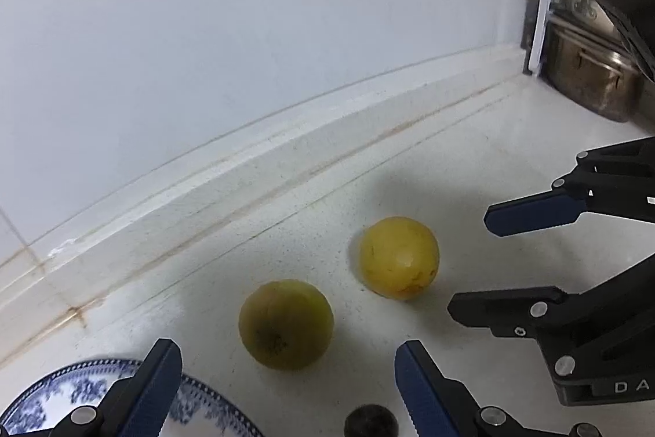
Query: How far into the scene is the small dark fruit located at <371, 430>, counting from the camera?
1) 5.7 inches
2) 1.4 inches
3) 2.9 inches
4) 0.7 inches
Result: 1
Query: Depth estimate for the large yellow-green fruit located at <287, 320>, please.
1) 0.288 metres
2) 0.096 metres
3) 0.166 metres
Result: 3
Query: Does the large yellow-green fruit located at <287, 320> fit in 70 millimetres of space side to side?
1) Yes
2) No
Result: 1
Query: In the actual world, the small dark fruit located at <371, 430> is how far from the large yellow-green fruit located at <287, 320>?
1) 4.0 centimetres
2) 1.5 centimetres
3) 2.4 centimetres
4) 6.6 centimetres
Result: 4
